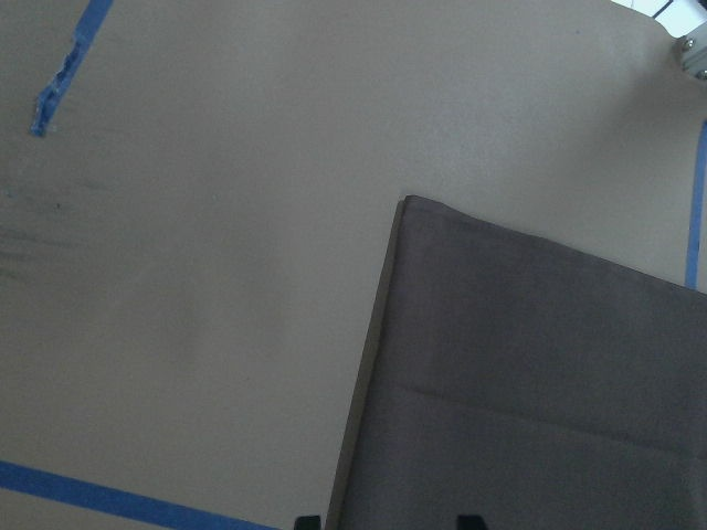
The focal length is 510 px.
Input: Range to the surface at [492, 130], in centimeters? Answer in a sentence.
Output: In this image, the depth of the surface at [492, 130] is roughly 32.4 centimeters.
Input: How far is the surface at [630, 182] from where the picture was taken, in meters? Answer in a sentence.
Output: In this image, the depth of the surface at [630, 182] is roughly 0.350 meters.
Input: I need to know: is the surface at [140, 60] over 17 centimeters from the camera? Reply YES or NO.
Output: YES
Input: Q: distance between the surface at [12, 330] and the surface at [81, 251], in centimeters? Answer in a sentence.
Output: The estimated distance from the surface at [81, 251] to the surface at [12, 330] is 4.4 centimeters.
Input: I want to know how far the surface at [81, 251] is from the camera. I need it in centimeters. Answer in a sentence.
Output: Looking through the camera, the surface at [81, 251] is about 23.9 centimeters away.
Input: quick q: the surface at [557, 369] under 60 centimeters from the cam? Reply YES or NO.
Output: YES
